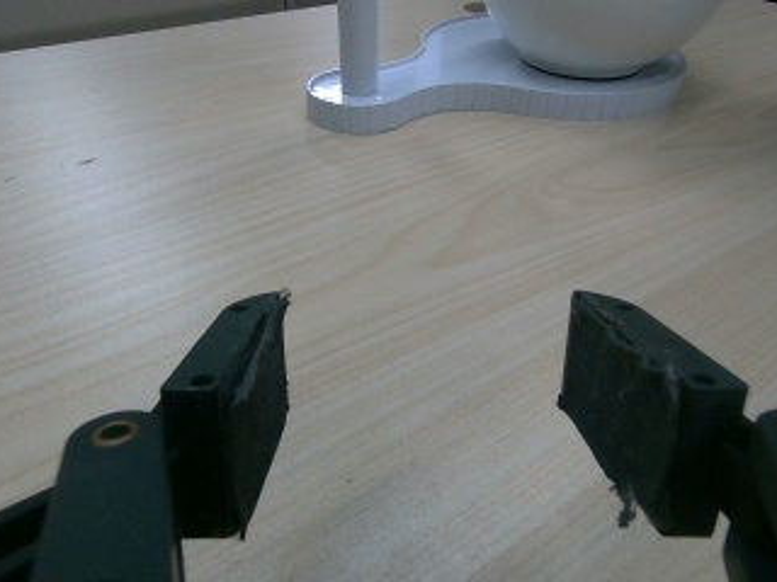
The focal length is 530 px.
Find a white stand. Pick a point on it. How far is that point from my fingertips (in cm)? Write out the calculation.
Where the fingertips would meet: pixel (428, 326), depth ≈ 11.4 cm
White stand: pixel (467, 73), depth ≈ 30.5 cm
Forward = object depth - fingertip depth = 30.5 - 11.4 = 19.1 cm
Right of the fingertips ≈ 3.9 cm
Down from the fingertips ≈ -13.4 cm
Straight-line distance = sqrt(forward^2 + right^2 + down^2) = sqrt(19.1^2 + 3.9^2 + (-13.4)^2) = 23.7 cm
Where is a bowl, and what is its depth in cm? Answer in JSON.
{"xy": [588, 40], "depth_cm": 27.2}
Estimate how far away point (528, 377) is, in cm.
15.8
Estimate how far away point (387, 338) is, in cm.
16.9
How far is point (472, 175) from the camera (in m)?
0.246
